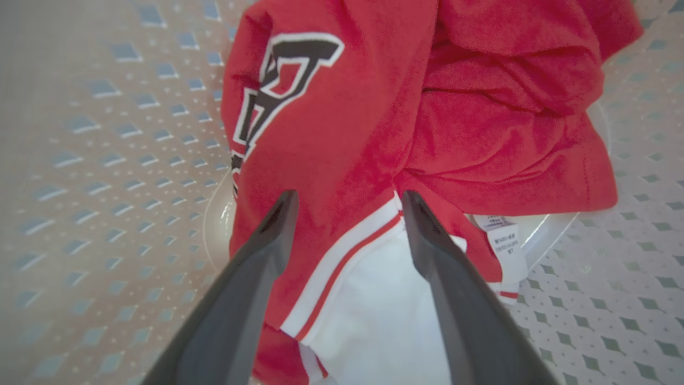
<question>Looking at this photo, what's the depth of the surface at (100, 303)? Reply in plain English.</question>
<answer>10.1 centimeters from the camera.</answer>
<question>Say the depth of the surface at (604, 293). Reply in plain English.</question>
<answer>Its depth is about 11.8 centimeters.</answer>
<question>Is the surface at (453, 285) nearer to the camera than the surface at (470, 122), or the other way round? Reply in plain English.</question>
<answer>The surface at (453, 285) is closest.</answer>
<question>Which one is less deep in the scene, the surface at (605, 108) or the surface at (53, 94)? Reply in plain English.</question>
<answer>Looks like the surface at (53, 94).</answer>
